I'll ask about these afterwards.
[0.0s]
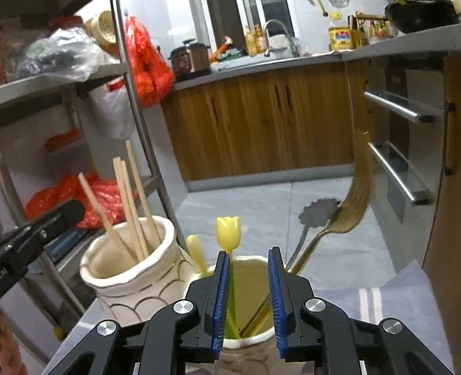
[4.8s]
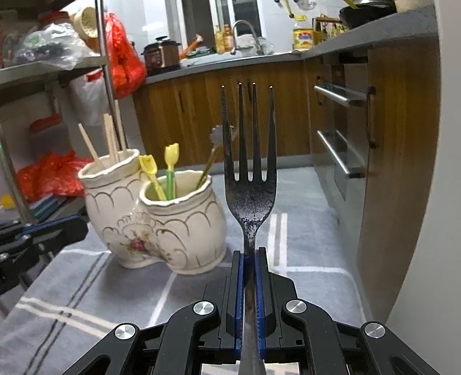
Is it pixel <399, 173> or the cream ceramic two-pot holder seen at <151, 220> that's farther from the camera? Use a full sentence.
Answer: Of pixel <399, 173> and the cream ceramic two-pot holder seen at <151, 220>, the one with the larger depth is pixel <399, 173>.
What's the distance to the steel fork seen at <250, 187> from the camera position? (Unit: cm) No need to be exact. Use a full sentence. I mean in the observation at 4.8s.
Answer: Measured from the camera, the steel fork seen at <250, 187> is 14 centimeters away.
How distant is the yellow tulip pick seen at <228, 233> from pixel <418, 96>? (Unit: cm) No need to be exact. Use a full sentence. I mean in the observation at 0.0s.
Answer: The distance from pixel <418, 96> to the yellow tulip pick seen at <228, 233> is 59 centimeters.
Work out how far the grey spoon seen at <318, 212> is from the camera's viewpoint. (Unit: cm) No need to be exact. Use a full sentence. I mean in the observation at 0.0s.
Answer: From the look of it, the grey spoon seen at <318, 212> is 15 centimeters from the camera.
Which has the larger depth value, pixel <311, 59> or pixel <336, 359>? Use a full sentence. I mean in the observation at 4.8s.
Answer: Given pixel <311, 59> and pixel <336, 359>, the farther one from the lens is pixel <311, 59>.
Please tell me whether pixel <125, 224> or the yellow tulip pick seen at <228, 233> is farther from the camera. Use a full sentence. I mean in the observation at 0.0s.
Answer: In terms of distance to the camera, between pixel <125, 224> and the yellow tulip pick seen at <228, 233> the larger belongs to pixel <125, 224>.
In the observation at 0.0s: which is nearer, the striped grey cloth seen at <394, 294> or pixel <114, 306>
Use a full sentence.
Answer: Comparing how far the striped grey cloth seen at <394, 294> and pixel <114, 306> are from the camera, the nearer is pixel <114, 306>.
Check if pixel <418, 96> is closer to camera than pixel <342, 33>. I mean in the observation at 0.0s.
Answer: Yep.
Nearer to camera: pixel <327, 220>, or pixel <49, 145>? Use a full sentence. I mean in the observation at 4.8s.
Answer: From the camera's viewpoint, the closer of pixel <327, 220> and pixel <49, 145> is pixel <327, 220>.
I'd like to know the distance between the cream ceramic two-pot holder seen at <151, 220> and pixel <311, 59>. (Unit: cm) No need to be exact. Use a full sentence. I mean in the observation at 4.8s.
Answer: The vector from the cream ceramic two-pot holder seen at <151, 220> to pixel <311, 59> has a length of 127 centimeters.
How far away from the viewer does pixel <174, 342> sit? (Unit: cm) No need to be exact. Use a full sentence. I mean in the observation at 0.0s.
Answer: From the look of it, pixel <174, 342> is 6 centimeters from the camera.
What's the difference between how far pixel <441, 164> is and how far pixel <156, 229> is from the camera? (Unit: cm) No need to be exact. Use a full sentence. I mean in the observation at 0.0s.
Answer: Seen from the camera, pixel <441, 164> lies further off than pixel <156, 229> by about 20 centimeters.
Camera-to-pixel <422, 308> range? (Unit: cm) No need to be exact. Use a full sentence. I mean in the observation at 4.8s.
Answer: Seen from the camera, pixel <422, 308> lies at a depth of 16 centimeters.
